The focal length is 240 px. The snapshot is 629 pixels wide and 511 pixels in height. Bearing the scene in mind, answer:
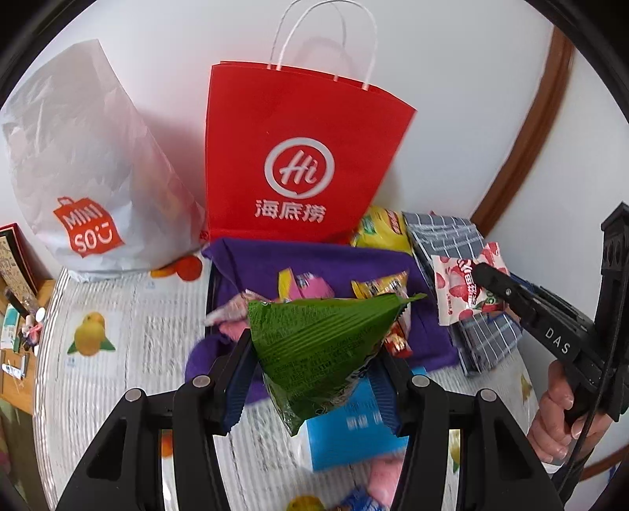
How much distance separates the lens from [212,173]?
24.9 cm

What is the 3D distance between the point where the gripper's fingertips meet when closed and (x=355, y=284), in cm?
25.1

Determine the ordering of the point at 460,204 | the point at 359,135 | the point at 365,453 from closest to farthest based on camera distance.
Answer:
the point at 365,453 < the point at 359,135 < the point at 460,204

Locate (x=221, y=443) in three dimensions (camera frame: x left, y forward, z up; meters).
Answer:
(0.092, 0.195, -0.179)

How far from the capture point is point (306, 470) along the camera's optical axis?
0.196m

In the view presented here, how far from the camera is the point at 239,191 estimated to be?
0.919 feet

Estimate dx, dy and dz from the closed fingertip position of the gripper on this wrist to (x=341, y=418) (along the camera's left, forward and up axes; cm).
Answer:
(-2.9, 6.2, -9.8)

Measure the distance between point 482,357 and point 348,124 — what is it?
0.385 m

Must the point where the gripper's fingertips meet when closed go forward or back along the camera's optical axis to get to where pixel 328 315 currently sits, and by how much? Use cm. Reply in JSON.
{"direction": "back", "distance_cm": 4.1}

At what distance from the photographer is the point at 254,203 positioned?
11.84 inches

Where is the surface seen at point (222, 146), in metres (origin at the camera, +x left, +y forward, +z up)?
(0.095, 0.226, 0.138)

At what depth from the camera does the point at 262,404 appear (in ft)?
0.776

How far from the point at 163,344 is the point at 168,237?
139mm

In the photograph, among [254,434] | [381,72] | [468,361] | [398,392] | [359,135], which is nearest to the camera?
[398,392]

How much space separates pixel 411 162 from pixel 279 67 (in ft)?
1.014

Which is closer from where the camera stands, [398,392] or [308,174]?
[398,392]

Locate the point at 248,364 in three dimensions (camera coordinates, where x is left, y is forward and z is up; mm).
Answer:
(26, 97, -39)

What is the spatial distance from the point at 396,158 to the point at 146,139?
41.6 centimetres

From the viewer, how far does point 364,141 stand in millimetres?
247

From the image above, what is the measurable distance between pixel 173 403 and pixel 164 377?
0.709 feet

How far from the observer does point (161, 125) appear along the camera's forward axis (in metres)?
0.257

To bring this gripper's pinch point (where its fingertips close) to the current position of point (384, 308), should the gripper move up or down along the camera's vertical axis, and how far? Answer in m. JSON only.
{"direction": "up", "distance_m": 0.022}

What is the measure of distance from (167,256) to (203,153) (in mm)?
168

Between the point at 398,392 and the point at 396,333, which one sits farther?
the point at 396,333

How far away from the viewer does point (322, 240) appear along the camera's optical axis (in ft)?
1.215

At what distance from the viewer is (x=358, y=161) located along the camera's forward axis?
0.884ft
